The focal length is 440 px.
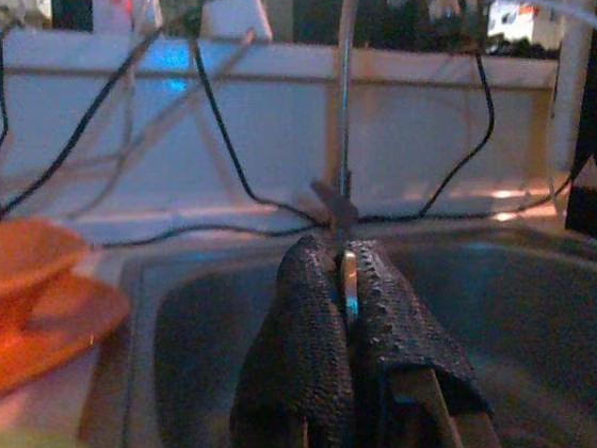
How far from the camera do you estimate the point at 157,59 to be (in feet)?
1.502

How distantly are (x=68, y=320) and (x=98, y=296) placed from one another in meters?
0.044

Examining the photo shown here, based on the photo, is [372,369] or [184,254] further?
[184,254]

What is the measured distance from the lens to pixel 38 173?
44.8cm

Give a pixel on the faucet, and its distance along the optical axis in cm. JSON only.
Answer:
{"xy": [342, 100], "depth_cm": 50.2}

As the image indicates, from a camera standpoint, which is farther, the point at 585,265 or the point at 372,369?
the point at 585,265

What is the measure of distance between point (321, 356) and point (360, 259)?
0.024 m

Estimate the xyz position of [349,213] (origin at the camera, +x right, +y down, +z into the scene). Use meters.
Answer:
(0.056, -0.011, 0.483)

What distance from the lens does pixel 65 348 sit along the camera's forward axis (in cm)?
25.1

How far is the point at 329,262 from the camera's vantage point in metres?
0.083

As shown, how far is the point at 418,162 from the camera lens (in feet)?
1.915

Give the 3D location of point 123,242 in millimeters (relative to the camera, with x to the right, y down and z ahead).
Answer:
(-199, 21, 491)

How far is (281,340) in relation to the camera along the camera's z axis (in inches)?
2.54

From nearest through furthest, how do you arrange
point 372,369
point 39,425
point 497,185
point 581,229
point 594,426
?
point 372,369
point 39,425
point 594,426
point 581,229
point 497,185

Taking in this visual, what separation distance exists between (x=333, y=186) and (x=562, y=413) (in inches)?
13.77

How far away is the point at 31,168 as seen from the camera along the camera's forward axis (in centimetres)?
44.5

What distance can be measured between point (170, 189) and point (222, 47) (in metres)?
0.170

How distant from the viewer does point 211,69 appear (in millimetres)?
474
